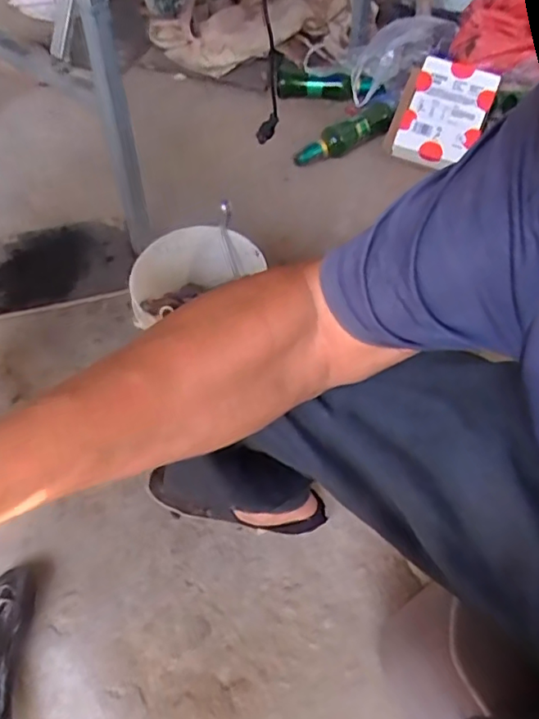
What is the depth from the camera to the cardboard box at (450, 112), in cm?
120.6
